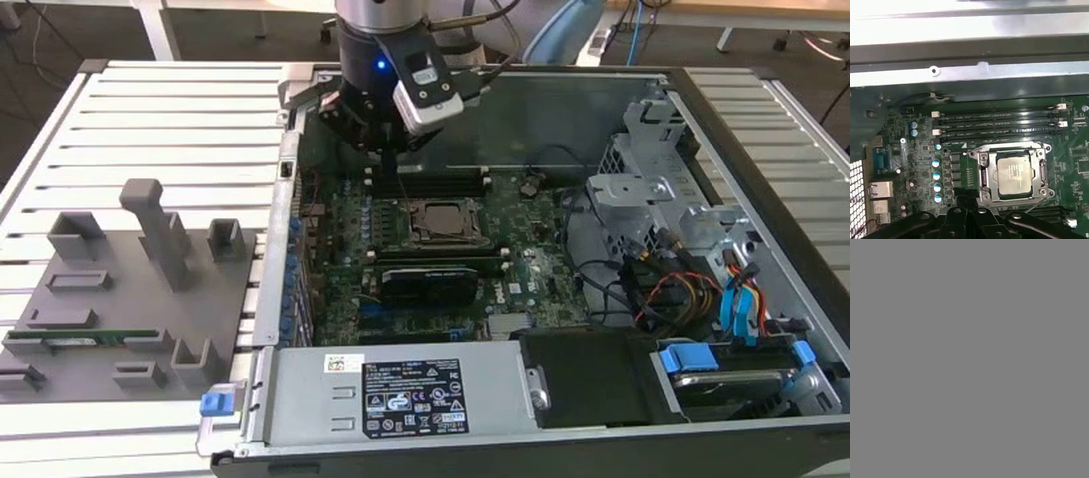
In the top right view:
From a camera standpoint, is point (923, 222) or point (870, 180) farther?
point (870, 180)

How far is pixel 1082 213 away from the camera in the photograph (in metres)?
0.255

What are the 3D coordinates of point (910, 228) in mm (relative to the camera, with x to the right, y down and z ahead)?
(-30, 56, 97)

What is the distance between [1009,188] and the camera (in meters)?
0.238

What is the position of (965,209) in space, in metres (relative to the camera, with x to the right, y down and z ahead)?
(-0.003, 0.054, 0.116)

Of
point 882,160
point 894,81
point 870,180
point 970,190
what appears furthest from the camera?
point 882,160

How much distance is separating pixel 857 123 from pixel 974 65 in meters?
0.093

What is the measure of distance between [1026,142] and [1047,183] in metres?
0.058

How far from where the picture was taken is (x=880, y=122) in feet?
0.581

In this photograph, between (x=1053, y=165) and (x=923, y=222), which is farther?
(x=1053, y=165)

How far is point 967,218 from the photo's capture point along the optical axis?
10.9 cm

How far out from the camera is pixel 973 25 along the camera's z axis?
268mm

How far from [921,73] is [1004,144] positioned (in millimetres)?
177

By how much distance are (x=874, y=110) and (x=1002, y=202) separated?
18.1cm

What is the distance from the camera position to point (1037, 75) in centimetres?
9.7

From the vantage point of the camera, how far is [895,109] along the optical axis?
0.234 m

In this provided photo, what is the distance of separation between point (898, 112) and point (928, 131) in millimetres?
44

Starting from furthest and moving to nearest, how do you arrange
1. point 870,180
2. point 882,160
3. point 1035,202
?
point 1035,202
point 882,160
point 870,180

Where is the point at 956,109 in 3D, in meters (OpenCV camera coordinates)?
(-0.016, -0.012, 0.242)

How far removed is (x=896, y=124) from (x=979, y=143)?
0.103 metres

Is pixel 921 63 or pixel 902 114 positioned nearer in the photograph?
pixel 921 63

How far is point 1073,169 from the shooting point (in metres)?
0.256

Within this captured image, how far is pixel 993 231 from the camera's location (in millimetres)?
90
